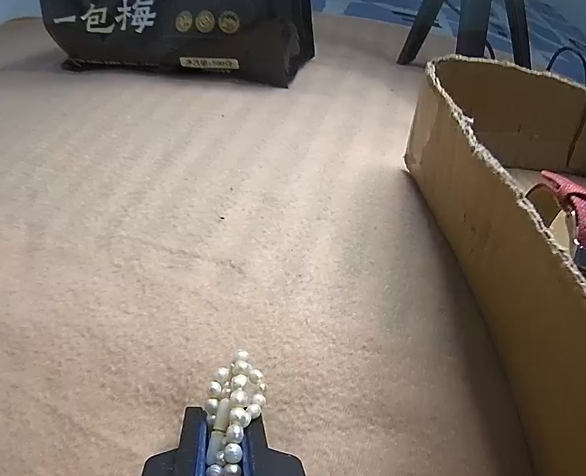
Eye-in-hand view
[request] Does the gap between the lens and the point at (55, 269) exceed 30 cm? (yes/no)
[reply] no
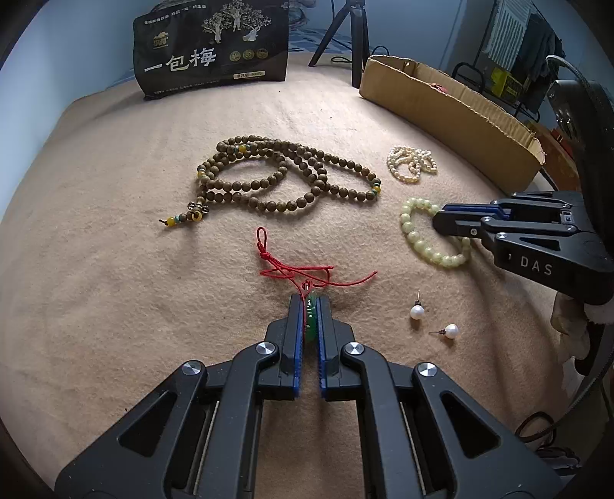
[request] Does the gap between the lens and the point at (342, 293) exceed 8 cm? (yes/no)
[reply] yes
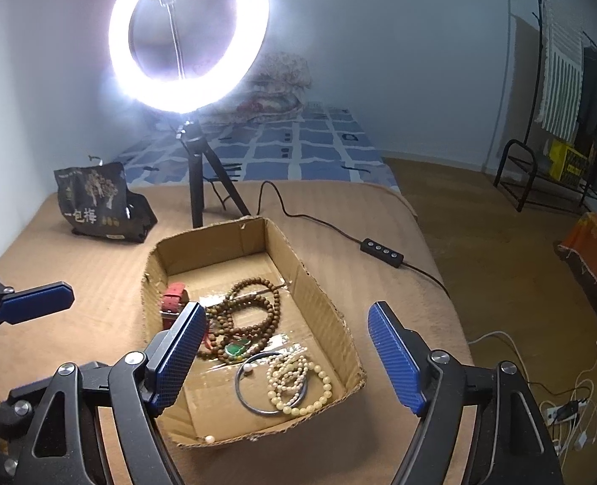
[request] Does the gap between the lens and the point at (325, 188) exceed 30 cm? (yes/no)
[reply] yes
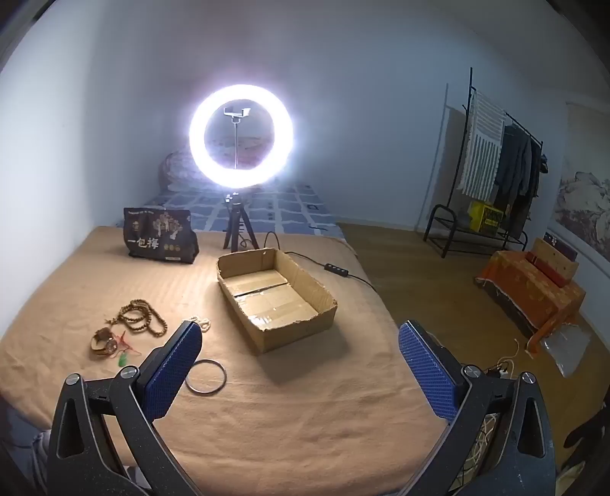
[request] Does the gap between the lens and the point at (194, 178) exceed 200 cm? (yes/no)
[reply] no
